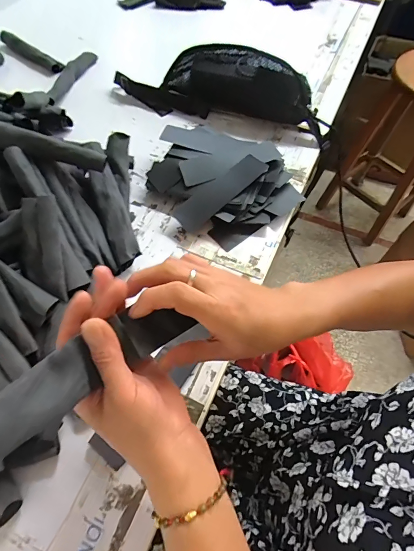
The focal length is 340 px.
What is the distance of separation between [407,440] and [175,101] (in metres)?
0.63

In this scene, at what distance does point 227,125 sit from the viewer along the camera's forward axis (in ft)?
2.11

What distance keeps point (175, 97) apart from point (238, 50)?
0.450 feet

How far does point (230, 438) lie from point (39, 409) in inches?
13.99

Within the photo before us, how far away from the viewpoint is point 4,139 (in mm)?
407

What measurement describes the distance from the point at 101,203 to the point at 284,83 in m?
0.38

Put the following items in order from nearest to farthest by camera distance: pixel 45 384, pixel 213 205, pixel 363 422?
pixel 45 384 < pixel 363 422 < pixel 213 205

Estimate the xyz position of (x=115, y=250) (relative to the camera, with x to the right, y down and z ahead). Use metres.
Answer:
(-0.118, -0.032, 0.440)

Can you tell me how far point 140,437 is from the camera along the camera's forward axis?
24.8cm

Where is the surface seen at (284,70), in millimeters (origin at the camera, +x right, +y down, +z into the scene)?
(129, -342, 566)

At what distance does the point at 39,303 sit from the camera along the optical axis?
0.35 m

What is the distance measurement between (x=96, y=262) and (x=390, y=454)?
1.145 ft

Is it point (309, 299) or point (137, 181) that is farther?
point (137, 181)

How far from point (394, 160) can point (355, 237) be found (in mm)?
364

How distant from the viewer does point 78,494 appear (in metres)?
0.33

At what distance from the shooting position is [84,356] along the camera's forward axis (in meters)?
0.25

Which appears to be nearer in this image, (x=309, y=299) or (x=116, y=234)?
(x=309, y=299)

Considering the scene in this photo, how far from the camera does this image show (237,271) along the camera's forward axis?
462 millimetres

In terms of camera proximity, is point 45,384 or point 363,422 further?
point 363,422

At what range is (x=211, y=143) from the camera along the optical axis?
53.6 cm

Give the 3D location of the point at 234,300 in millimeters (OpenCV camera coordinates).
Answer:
(21, 19, 270)

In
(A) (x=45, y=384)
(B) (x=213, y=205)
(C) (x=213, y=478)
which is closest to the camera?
(A) (x=45, y=384)

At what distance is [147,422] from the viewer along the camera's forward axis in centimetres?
25.1
